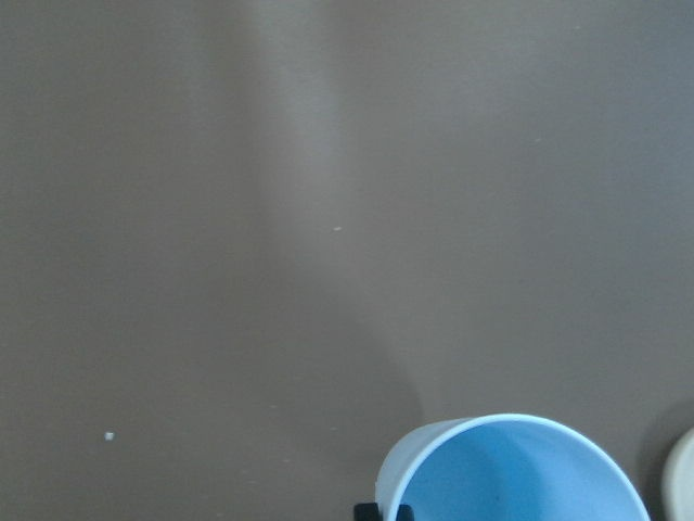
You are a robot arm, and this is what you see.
| the spot at pixel (69, 18) z-depth | 27.4 cm |
| depth to the spot at pixel (539, 207) | 27.9 cm |
| more distant: the spot at pixel (592, 27) or the spot at pixel (60, 487) | the spot at pixel (592, 27) |
| camera range to the spot at pixel (125, 323) | 25.7 cm |
